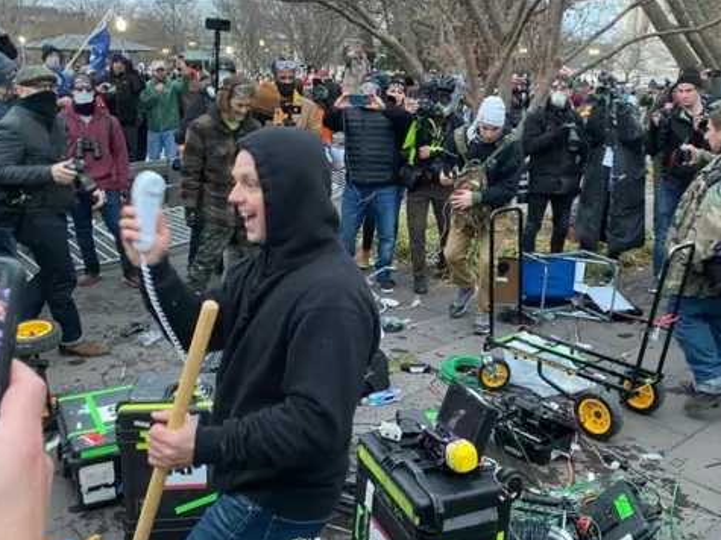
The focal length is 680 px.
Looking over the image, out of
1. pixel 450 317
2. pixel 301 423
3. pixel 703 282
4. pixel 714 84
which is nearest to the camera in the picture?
pixel 301 423

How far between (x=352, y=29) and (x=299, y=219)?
25.3m

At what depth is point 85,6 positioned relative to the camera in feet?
190

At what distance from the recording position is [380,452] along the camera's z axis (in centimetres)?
290

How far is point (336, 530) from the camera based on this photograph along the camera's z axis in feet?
12.1

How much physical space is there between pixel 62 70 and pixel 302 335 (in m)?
11.8

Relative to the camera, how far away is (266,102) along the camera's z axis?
706 centimetres

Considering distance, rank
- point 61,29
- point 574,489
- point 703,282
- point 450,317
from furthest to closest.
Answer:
point 61,29
point 450,317
point 703,282
point 574,489

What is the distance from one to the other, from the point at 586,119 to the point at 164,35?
52.1 meters

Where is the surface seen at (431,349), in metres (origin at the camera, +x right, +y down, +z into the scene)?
(0.65, 0.72, 6.15)

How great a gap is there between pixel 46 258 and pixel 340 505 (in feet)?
9.93

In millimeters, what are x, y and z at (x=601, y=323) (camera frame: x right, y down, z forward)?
(2439, 544, 6773)

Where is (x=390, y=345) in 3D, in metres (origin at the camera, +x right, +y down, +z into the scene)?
(0.28, 0.69, 6.26)

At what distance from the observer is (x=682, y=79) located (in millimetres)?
7242

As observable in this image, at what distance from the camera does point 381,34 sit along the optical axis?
802cm

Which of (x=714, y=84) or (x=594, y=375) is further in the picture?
(x=714, y=84)

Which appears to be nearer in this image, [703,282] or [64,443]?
[64,443]

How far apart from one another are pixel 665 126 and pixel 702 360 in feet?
11.6

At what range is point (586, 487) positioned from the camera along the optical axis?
3914 mm

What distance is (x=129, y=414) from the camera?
337 cm

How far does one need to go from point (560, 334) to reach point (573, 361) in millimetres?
1713

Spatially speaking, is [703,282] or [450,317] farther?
[450,317]

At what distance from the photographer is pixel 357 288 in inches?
83.2
